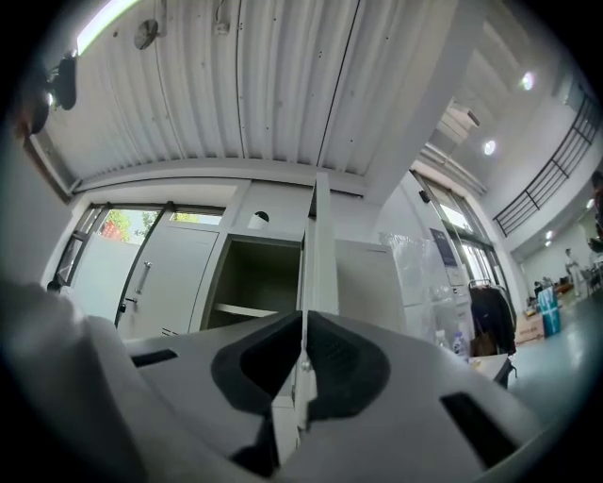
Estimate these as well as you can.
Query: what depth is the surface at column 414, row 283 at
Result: 0.462 m
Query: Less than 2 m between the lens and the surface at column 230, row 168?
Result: yes
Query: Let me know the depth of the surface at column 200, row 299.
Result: 0.316 m
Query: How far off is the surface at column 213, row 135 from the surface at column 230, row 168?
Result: 0.394 m
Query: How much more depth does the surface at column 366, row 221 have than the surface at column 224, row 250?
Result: 0.791 m
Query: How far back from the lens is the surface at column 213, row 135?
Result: 1.035 m
